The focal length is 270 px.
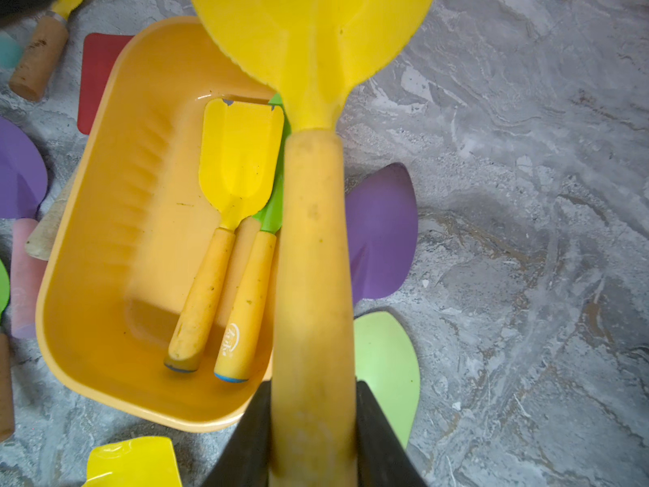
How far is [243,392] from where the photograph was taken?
0.175 meters

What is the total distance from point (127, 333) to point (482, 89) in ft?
1.181

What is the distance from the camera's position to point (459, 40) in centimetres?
24.8

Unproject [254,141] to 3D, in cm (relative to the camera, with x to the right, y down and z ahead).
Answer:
(-5.8, -7.8, 22.0)

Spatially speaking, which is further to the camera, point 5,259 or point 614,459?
point 5,259

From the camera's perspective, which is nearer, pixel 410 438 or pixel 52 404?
pixel 410 438

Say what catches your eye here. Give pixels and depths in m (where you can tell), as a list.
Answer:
- orange storage box (110, 235): 0.209 m
- yellow shovel (312, 235)

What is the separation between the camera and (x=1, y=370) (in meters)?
0.218

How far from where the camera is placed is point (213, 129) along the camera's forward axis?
223 millimetres

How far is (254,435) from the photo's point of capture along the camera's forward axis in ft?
0.226

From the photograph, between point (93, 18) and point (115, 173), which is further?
point (93, 18)

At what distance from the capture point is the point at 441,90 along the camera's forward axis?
0.243m

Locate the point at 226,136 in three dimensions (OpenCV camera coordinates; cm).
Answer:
(-8.3, -8.4, 22.6)

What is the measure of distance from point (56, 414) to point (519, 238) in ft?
1.362

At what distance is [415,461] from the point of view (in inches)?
8.24

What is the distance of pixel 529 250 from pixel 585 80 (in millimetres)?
145

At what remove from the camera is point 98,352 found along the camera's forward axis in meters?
0.191

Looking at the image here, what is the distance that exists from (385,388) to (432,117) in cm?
21.4
